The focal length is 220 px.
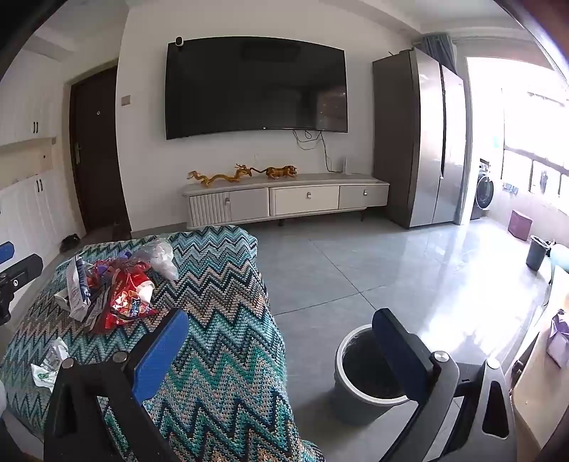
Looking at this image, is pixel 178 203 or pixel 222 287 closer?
pixel 222 287

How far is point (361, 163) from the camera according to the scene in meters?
2.017

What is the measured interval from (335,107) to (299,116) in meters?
0.372

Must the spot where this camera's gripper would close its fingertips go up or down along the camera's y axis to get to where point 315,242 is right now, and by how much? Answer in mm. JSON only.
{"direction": "up", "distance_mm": 71}

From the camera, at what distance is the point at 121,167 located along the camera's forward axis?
1.382 m

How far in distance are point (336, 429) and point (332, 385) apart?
0.562ft

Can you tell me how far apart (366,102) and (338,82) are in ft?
1.329

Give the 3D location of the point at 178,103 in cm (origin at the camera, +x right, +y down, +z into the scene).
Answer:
(-77.2, -108.6, 125.6)

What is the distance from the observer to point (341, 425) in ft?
1.573

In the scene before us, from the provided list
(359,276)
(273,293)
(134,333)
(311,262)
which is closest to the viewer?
(134,333)

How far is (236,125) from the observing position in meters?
1.495

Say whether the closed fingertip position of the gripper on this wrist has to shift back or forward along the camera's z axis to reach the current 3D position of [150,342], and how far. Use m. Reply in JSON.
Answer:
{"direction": "back", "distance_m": 0.057}

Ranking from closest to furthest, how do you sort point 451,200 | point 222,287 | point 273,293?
point 222,287
point 273,293
point 451,200

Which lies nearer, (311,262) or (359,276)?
(359,276)

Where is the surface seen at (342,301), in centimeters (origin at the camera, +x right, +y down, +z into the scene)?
(30.1, 26.2, 101.3)

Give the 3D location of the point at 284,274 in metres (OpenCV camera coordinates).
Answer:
(0.021, 0.149, 1.229)

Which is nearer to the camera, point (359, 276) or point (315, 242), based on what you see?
point (359, 276)

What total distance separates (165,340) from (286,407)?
184mm

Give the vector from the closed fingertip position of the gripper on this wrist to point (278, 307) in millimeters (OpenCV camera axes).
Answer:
(-10, 241, 855)

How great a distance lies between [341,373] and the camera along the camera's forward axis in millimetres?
415

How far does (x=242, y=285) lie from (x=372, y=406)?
1.319ft

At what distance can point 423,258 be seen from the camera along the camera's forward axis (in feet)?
4.434

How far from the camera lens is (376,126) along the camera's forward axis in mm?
1839

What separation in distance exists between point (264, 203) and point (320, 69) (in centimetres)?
132.8

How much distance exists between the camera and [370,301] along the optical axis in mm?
1002

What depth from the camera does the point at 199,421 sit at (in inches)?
6.54

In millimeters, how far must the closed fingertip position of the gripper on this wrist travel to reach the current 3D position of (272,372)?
152
